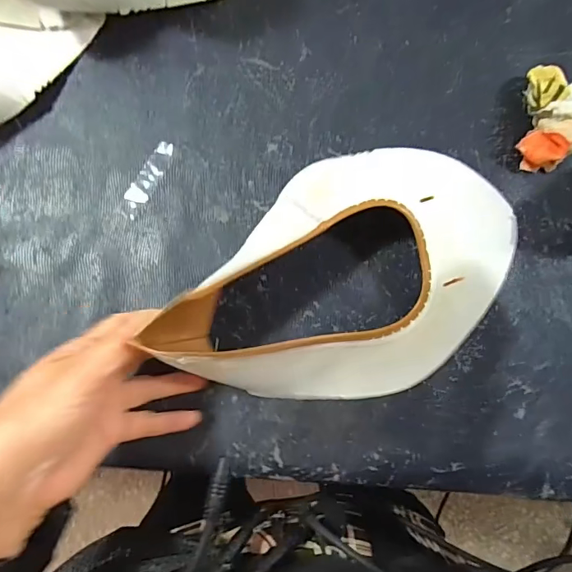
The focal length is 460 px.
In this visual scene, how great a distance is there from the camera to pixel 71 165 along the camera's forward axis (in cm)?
34.6

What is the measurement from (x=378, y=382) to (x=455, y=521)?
0.83m

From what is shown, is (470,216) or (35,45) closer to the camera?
(470,216)

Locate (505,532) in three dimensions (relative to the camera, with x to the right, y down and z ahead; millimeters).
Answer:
(467, 526, 913)

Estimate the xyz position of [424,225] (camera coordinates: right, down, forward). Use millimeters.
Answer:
(92, -39, 298)

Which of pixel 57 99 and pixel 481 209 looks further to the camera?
pixel 57 99

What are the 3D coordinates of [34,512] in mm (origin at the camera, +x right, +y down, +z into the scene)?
(-124, 113, 233)

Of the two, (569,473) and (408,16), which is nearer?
(569,473)

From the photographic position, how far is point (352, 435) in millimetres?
315

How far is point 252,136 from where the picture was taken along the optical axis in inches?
13.51

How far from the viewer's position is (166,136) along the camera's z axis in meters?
0.34

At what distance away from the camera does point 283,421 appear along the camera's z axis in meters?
0.32

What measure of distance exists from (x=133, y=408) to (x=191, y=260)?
4.22 inches

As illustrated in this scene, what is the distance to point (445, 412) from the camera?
1.025ft

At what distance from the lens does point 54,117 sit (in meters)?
0.35

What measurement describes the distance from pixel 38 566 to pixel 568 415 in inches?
13.79

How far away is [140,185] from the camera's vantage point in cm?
34.2

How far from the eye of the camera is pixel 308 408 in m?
0.32

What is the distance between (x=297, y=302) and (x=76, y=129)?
20.2 cm

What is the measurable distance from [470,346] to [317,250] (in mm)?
130

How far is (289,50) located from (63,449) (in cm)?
30.1
